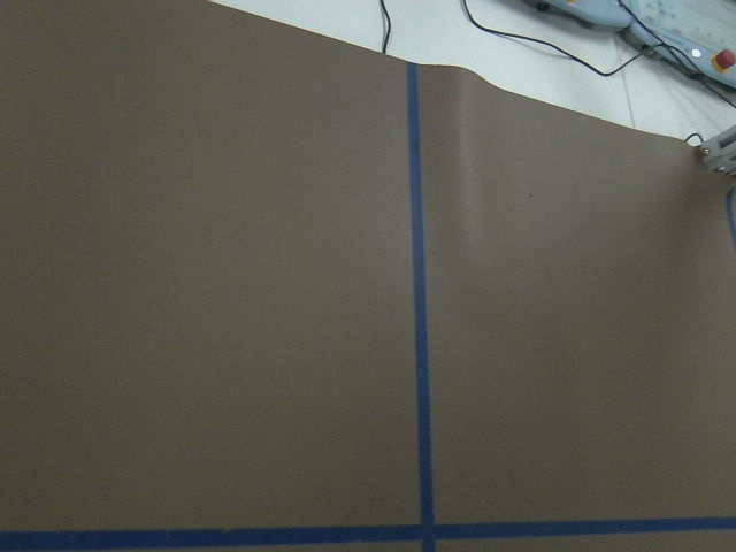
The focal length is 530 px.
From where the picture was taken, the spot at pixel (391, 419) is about 37.9 centimetres away.
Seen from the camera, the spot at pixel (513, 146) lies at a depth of 51.0 centimetres.
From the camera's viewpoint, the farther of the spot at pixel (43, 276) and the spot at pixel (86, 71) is the spot at pixel (86, 71).
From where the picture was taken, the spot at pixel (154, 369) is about 33.2 centimetres away.
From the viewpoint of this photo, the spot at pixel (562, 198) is 51.3 centimetres away.
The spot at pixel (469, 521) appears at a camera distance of 37.6 centimetres.
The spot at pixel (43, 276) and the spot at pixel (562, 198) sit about 43.4 centimetres from each other.
